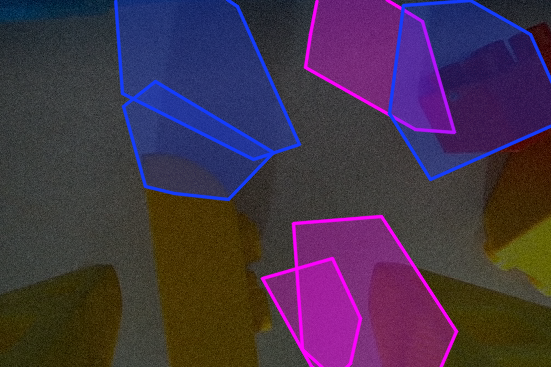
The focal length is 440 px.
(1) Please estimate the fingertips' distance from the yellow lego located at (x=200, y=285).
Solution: 0.012 m.
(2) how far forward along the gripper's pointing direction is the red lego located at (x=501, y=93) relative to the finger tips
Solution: 0.028 m.
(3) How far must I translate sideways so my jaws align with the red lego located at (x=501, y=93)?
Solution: Right by 0.062 m.
